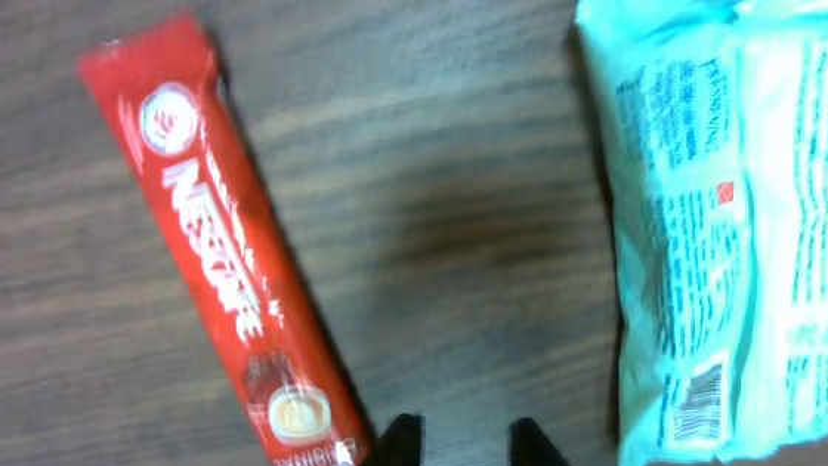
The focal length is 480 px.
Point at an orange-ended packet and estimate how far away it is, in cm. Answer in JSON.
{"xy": [153, 73], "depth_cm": 11.7}
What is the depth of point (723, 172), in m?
0.11
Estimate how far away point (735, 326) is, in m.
0.12
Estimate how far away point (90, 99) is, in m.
0.13
